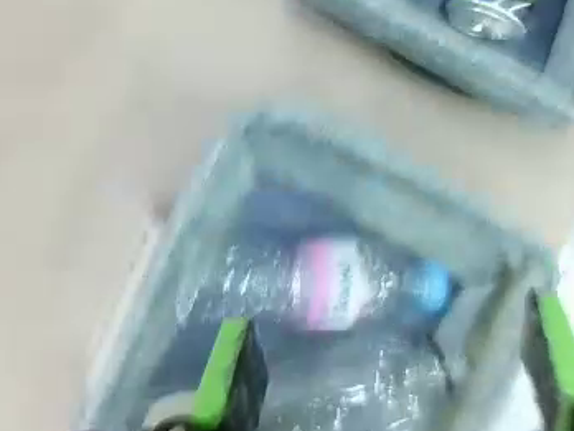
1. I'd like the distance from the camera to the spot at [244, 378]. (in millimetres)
130 mm
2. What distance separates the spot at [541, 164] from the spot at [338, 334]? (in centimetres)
19.1 cm
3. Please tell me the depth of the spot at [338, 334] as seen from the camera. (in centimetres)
39.5 cm
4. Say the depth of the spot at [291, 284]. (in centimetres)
35.8 cm
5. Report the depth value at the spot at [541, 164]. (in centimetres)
40.9 cm
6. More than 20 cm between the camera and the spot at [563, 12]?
Yes
